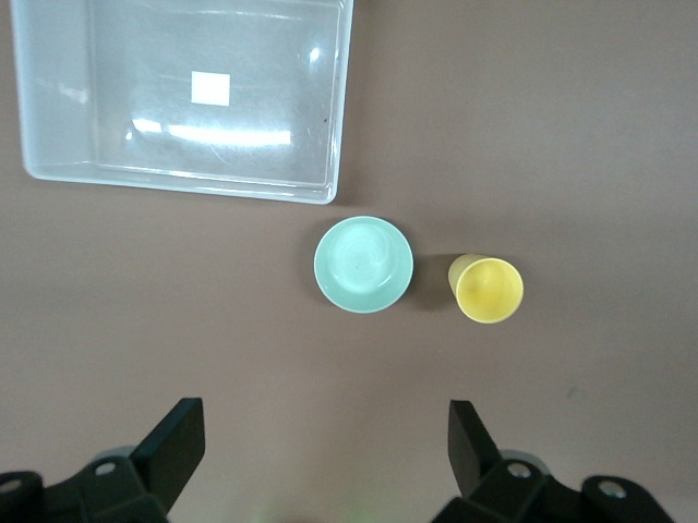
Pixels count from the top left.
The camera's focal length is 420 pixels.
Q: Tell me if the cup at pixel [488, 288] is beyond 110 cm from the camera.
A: No
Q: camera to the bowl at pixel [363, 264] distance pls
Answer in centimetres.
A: From the viewpoint of this photo, the bowl at pixel [363, 264] is 55.3 cm away.
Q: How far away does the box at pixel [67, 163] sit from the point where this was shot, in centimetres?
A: The estimated depth of the box at pixel [67, 163] from the camera is 48.4 cm.
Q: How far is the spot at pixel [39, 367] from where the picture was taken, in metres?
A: The spot at pixel [39, 367] is at a depth of 0.577 m.
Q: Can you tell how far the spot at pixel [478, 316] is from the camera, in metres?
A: The spot at pixel [478, 316] has a depth from the camera of 0.497 m.
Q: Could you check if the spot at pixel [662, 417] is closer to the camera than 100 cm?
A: Yes
